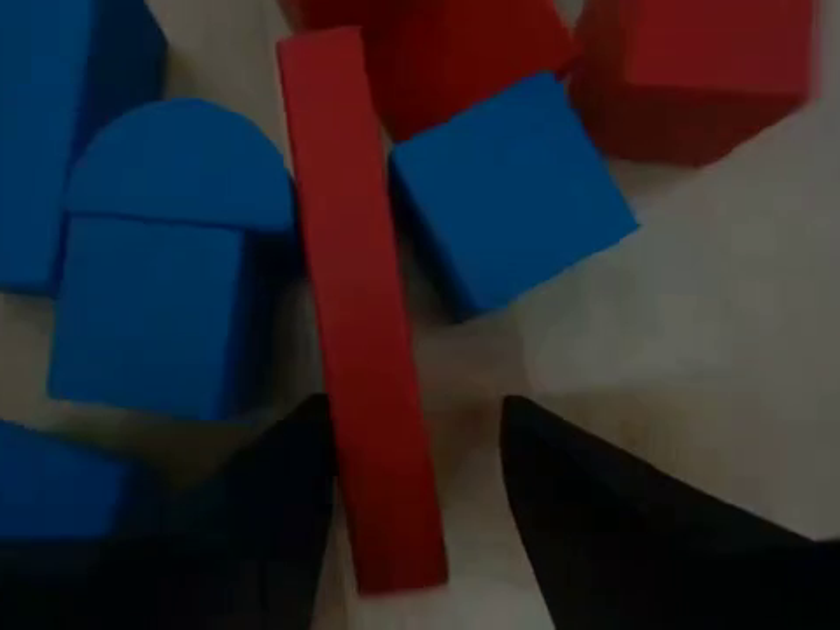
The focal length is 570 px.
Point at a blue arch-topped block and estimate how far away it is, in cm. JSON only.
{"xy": [182, 165], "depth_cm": 9.2}
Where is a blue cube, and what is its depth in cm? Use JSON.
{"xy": [513, 203], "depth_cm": 9.0}
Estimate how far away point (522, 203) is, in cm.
9.0
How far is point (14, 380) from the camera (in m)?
0.120
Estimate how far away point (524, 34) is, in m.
0.097
